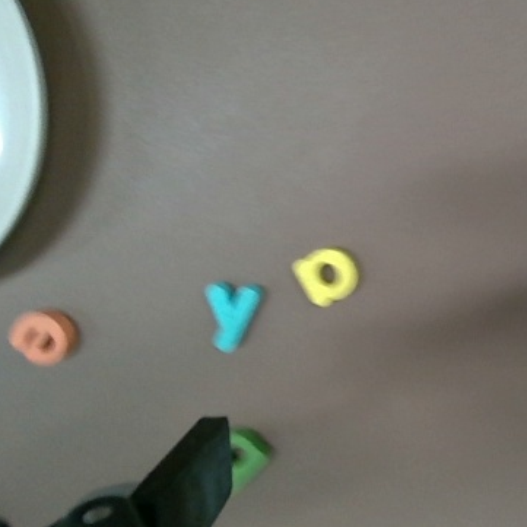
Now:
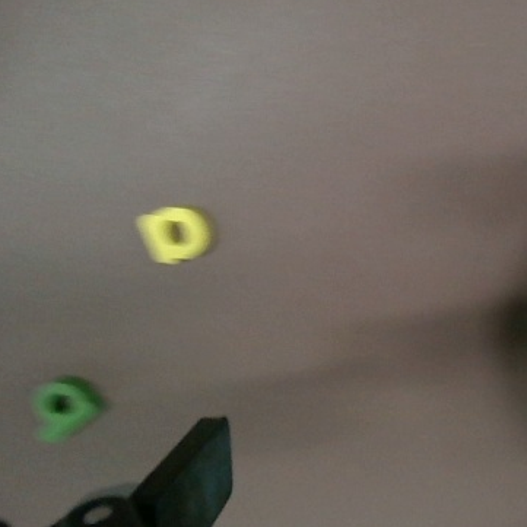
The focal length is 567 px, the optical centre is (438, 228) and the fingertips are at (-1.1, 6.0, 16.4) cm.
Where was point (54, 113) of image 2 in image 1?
[202, 178]
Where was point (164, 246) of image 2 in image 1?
[320, 288]
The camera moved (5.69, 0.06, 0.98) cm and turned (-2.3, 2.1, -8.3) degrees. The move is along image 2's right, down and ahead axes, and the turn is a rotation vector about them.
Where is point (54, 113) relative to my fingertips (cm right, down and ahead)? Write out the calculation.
Match in image 1: (202, 178)
Lens distortion: small
Without the rotation = (202, 178) rotated by (2.3, -2.1, 8.3) degrees = (188, 118)
Parallax in x = 188 - 54 = 134 px
Pixels from centre = 188 - 438 = -250 px
Depth = (focal length × move right - pixels from centre × move ahead) / parallax = (567 × 5.69 - (-250) × 0.98) / 134 = (3226.23 - (-245)) / 134 = 3471.23 / 134 = 25.9 cm
Right of the camera ≈ -17.7 cm
Down from the camera ≈ -5.4 cm
From the fingertips = (right, down, depth) - fingertips = (-17.7, -5.4, 25.9) - (-1.1, 6.0, 16.4) = (-16.6, -11.4, 9.5) cm
If I closed now, would that point be between the fingertips? no
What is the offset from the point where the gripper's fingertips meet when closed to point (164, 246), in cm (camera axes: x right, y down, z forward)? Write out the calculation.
Match in image 1: (320, 288)
Lens distortion: small
Without the rotation = (320, 288) rotated by (2.3, -2.1, 8.3) degrees = (293, 246)
Parallax in x = 293 - 164 = 129 px
Pixels from centre = 293 - 438 = -145 px
Depth = (focal length × move right - pixels from centre × move ahead) / parallax = (567 × 5.69 - (-145) × 0.98) / 129 = (3226.23 - (-142.1)) / 129 = 3368.33 / 129 = 26.1 cm
Right of the camera = (x - centre x) × depth / focal length = (164 - 438) × 26.1 / 567 = -12.6 cm
Down from the camera = (y - centre y) × depth / focal length = (246 - 228) × 26.1 / 567 = 0.8 cm
From the fingertips = (right, down, depth) - fingertips = (-12.6, 0.8, 26.1) - (-1.1, 6.0, 16.4) = (-11.5, -5.2, 9.7) cm
If I closed now, would that point be between the fingertips? no
